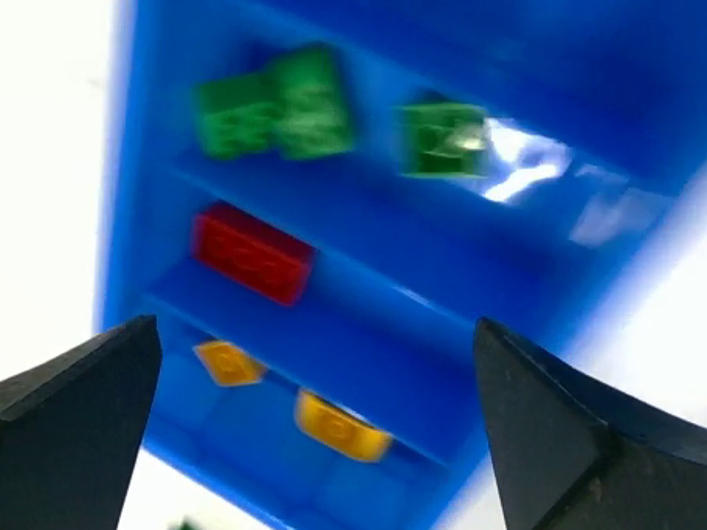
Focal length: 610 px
Say the depth of the red lego near 250,251. In cm, please. Number only.
32.4
hey which is further back, the surface at 630,351 or the surface at 682,471
surface at 630,351
Work out how far the surface at 673,270 is from the camera's viewpoint. In cm, please. Number only.
27.4
What is the direct line distance between the green legos near 275,112 and the red lego near 250,251, in cm? Number only.
8.2
Can you tell how far the green legos near 275,112 is from the camera, in cm? Number only.
27.5
What depth would a depth sensor at the camera report for the surface at 132,397, in cm? Number only.
13.4
